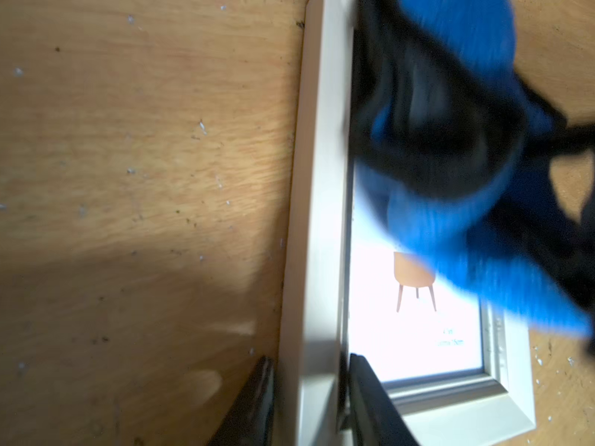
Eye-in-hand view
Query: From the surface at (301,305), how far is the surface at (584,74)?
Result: The distance from the surface at (301,305) to the surface at (584,74) is 41.5 centimetres.
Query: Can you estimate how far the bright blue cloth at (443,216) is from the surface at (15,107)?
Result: A string stretched from the surface at (15,107) to the bright blue cloth at (443,216) would measure 14.1 centimetres.
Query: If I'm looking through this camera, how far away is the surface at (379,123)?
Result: The z-distance from the camera to the surface at (379,123) is 10.1 centimetres.
